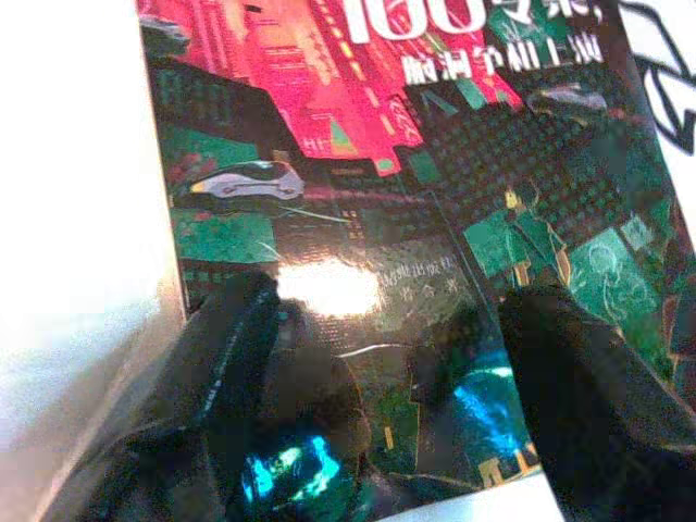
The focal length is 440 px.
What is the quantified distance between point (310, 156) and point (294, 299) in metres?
0.036

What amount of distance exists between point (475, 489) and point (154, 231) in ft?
0.320

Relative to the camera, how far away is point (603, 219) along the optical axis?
0.128m

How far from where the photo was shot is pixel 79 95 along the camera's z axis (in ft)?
0.328

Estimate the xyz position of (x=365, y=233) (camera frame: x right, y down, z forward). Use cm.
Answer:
(0.3, -0.7, 11.1)

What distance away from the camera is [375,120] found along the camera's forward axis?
116 millimetres

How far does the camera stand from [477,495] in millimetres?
106

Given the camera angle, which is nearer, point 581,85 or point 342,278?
point 342,278

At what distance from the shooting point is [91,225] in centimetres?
9.8

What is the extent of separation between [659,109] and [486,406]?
113mm

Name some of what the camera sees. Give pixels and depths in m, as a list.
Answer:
- cover [380,218]: 0.112 m

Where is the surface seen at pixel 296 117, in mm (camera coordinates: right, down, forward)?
(-14, -36, 110)

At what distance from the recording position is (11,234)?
0.307ft

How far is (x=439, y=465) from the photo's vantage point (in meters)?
0.104

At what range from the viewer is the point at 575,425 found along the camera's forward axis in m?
0.068

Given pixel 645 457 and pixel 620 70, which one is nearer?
pixel 645 457

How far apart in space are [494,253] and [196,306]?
7.7 cm

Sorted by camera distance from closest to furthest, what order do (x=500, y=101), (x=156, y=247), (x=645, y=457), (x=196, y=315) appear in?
(x=645, y=457) < (x=196, y=315) < (x=156, y=247) < (x=500, y=101)
